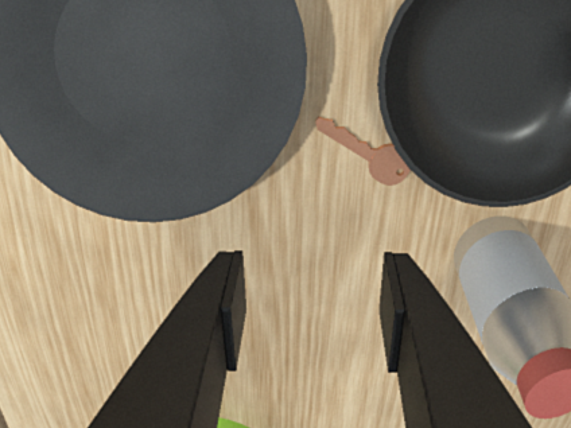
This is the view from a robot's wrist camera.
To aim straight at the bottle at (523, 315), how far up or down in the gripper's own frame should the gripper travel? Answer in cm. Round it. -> 9 down
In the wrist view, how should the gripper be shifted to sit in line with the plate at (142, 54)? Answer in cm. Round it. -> 8 to the left and 1 up
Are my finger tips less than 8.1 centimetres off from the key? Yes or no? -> No.
